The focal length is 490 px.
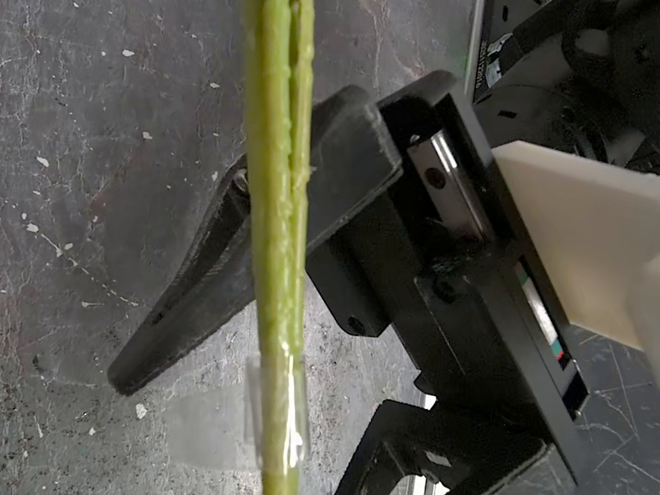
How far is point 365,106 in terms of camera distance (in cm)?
10.6

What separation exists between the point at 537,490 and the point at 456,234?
0.221 feet

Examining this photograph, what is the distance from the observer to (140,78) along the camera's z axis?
304mm

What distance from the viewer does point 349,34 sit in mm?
394

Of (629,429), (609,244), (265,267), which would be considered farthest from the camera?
(629,429)

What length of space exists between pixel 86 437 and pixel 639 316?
0.26 metres

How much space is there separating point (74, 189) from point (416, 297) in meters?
0.22

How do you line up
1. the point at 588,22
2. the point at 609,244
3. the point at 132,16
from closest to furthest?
the point at 609,244, the point at 588,22, the point at 132,16

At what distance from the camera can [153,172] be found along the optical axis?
297mm

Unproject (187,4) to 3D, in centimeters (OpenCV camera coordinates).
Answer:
(-9.7, -15.1, 33.1)

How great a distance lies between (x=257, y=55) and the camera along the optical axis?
3.18 inches

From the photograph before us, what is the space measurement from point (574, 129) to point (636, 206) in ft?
0.25

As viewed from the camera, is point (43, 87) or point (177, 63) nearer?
point (43, 87)

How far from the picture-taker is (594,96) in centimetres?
17.4

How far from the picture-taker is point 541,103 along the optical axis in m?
0.17

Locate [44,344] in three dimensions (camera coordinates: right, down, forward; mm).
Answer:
(-156, 49, 248)

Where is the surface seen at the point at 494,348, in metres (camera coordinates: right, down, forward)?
(0.041, 0.025, 0.129)

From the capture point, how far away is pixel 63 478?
240 millimetres

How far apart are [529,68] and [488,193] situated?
8.3 cm

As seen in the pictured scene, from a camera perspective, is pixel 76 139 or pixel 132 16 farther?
pixel 132 16

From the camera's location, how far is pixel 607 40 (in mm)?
178

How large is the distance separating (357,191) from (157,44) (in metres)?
0.26

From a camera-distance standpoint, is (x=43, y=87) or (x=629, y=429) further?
(x=629, y=429)
